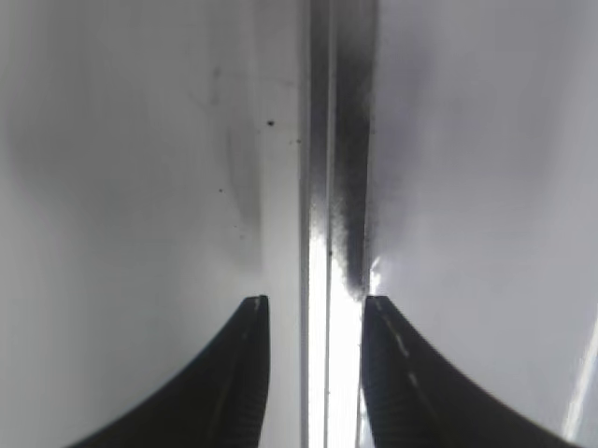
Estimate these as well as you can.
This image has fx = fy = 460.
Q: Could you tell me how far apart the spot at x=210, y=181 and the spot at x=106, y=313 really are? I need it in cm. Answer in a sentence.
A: I'd say 6 cm.
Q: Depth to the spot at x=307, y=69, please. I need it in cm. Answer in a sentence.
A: I'd estimate 12 cm.
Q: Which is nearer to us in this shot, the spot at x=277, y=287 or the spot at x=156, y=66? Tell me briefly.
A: Should be the spot at x=156, y=66.
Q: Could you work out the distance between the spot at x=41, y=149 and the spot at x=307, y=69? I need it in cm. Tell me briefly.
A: Looks like 8 cm.
